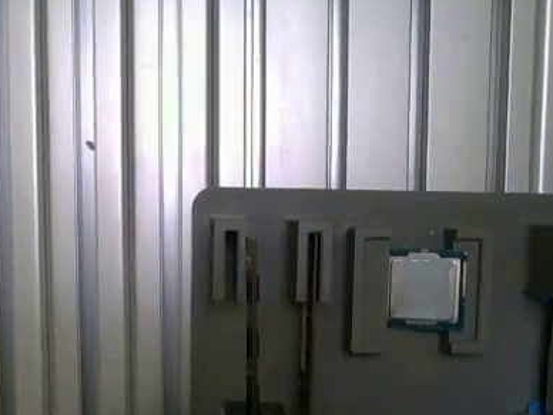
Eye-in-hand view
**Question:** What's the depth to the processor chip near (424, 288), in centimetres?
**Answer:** around 26.2cm

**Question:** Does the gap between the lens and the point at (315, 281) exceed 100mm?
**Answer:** yes

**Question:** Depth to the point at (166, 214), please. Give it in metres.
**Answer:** around 0.262m

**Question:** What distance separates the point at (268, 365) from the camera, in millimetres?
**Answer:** around 257mm

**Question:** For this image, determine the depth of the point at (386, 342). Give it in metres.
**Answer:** around 0.261m

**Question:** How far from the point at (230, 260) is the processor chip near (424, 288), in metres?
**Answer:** around 0.090m

